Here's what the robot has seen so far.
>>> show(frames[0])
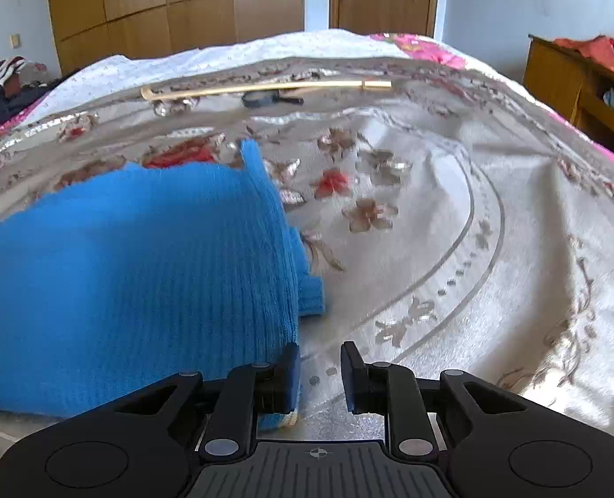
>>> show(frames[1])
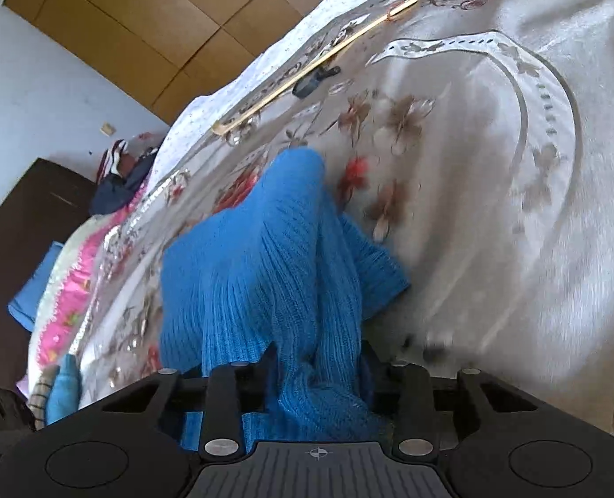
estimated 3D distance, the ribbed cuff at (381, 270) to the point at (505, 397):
3 inches
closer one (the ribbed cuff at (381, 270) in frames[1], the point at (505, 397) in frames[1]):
the point at (505, 397) in frames[1]
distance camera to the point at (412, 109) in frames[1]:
8 inches
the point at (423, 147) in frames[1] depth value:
7 inches
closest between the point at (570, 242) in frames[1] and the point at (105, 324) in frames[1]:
the point at (570, 242) in frames[1]
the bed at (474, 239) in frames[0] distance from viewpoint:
9 inches
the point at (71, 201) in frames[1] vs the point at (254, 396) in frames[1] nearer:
the point at (254, 396) in frames[1]
